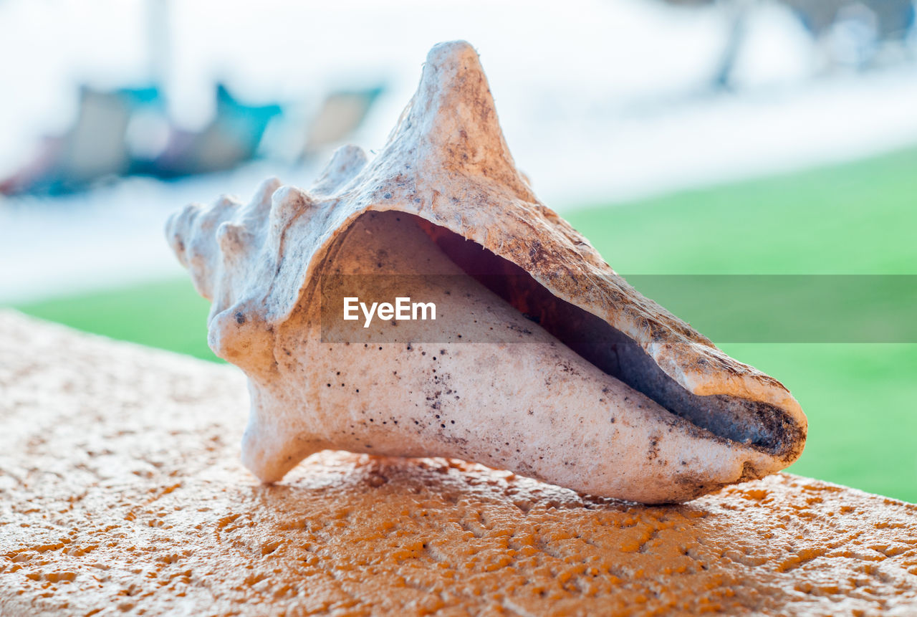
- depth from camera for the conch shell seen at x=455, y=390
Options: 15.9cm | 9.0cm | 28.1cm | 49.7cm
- 28.1cm
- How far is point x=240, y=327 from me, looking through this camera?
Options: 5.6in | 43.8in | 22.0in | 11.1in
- 11.1in
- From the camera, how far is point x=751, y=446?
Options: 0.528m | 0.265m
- 0.265m
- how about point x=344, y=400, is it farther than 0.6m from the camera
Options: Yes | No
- No
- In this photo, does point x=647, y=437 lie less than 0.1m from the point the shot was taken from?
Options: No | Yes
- No
